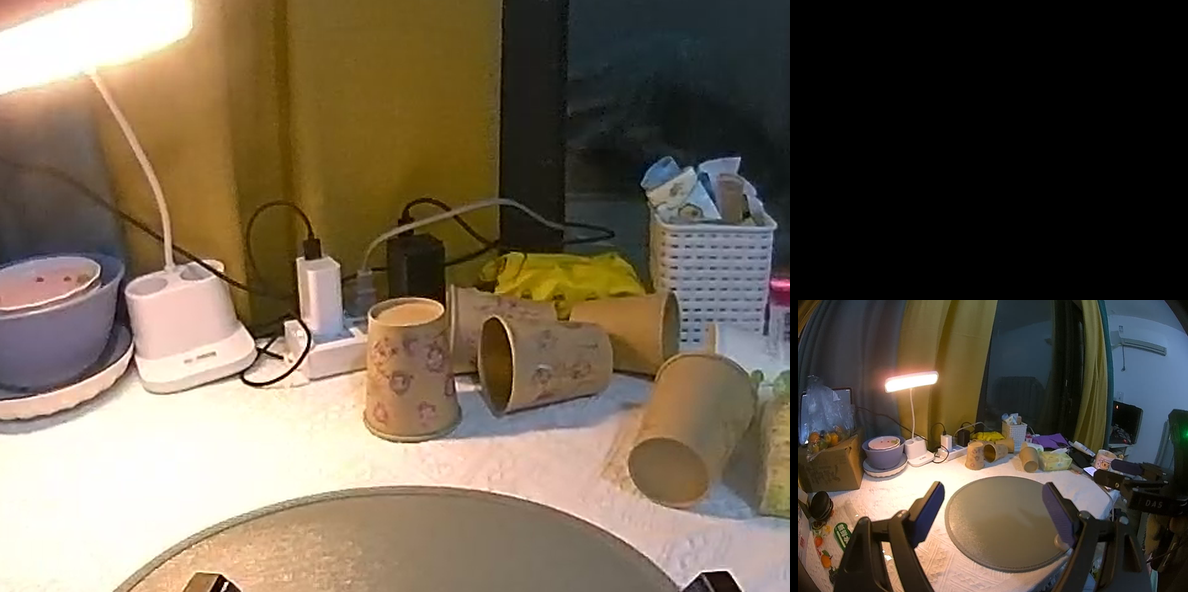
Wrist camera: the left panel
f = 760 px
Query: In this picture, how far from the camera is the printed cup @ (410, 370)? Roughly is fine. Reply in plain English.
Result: The distance from the camera to the printed cup @ (410, 370) comes out to 20 inches.
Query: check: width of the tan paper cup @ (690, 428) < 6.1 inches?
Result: yes
